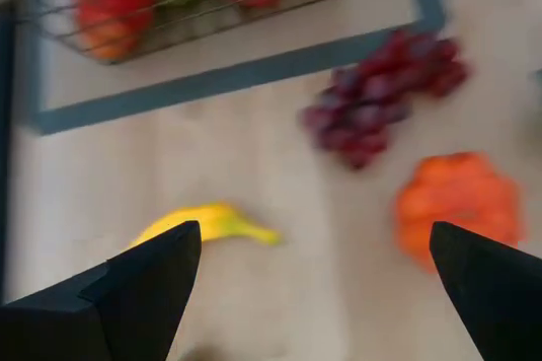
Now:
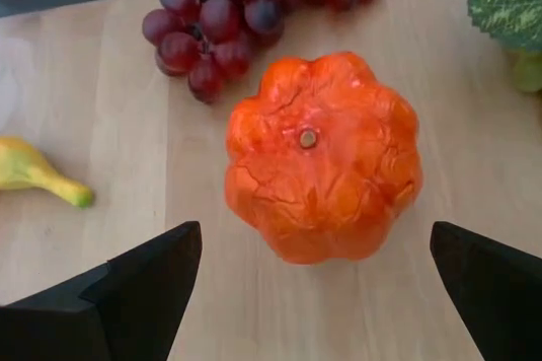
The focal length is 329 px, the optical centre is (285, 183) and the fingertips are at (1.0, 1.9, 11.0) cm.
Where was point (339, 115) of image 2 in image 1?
[477, 195]
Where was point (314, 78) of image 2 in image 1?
[454, 169]
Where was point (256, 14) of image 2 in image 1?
[393, 113]
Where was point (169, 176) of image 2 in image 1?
[331, 220]
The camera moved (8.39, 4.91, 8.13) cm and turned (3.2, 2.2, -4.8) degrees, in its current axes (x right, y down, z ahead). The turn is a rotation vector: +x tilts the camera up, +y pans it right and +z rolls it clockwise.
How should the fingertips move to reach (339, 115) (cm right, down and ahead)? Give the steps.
Match in image 1: (477, 195)
Lens distortion: small
Without the rotation = (477, 195) rotated by (-3.2, -2.2, 4.8) degrees = (459, 228)
Shift in x = 459 - 339 = 120 px
Pixels from centre = 459 - 285 = 174 px
Depth = (focal length × move right - pixels from centre × move ahead) / shift = (329 × 8.39 - 174 × 8.13) / 120 = (2760.31 - 1414.62) / 120 = 1345.69 / 120 = 11.2 cm
Right of the camera = (x - centre x) × depth / focal length = (339 - 285) × 11.2 / 329 = 1.8 cm
Down from the camera = (y - centre y) × depth / focal length = (115 - 183) × 11.2 / 329 = -2.3 cm
Offset = (right, down, depth) - fingertips = (1.8, -2.3, 11.2) - (1.0, 1.9, 11.0) = (0.8, -4.2, 0.2) cm
Between the fingers? no
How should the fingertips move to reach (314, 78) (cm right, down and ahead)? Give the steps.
Match in image 1: (454, 169)
Lens distortion: small
Without the rotation = (454, 169) rotated by (-3.2, -2.2, 4.8) degrees = (438, 201)
Shift in x = 438 - 314 = 124 px
Pixels from centre = 438 - 285 = 153 px
Depth = (focal length × move right - pixels from centre × move ahead) / shift = (329 × 8.39 - 153 × 8.13) / 124 = (2760.31 - 1243.89) / 124 = 1516.42 / 124 = 12.2 cm
Right of the camera = (x - centre x) × depth / focal length = (314 - 285) × 12.2 / 329 = 1.1 cm
Down from the camera = (y - centre y) × depth / focal length = (78 - 183) × 12.2 / 329 = -3.9 cm
Offset = (right, down, depth) - fingertips = (1.1, -3.9, 12.2) - (1.0, 1.9, 11.0) = (0.1, -5.8, 1.2) cm
Between the fingers? no
